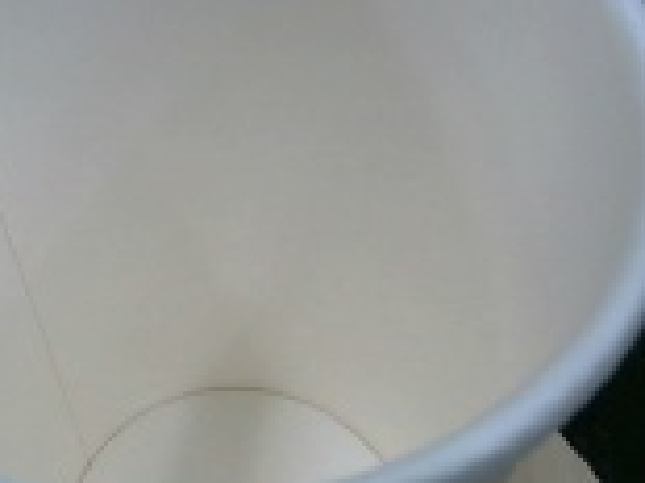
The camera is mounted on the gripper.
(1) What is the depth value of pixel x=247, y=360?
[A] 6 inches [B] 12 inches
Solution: [A]
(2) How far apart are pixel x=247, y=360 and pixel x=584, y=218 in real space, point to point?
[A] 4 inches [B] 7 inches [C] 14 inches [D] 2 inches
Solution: [A]
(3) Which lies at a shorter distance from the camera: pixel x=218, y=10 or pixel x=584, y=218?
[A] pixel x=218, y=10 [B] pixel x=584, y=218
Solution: [B]
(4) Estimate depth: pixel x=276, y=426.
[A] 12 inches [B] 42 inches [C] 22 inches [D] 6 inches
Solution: [D]
